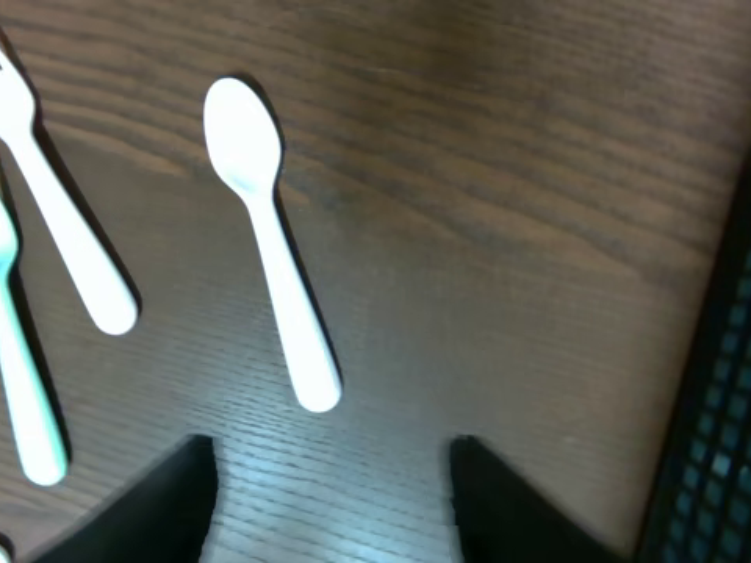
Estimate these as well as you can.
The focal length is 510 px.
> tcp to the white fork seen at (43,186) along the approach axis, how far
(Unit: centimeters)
About 16.6 cm.
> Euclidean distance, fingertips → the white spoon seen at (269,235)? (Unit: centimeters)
About 15.7 cm.
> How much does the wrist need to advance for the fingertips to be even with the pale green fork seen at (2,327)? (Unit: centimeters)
About 13.9 cm.
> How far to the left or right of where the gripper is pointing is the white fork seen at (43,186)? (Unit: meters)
Left: 0.136 m.
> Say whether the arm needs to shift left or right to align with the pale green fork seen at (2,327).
Left.
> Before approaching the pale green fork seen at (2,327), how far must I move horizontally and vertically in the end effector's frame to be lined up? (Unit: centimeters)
Left: 15.7 cm; down: 5.5 cm.
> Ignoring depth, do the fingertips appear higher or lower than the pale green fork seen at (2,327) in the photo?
Lower.
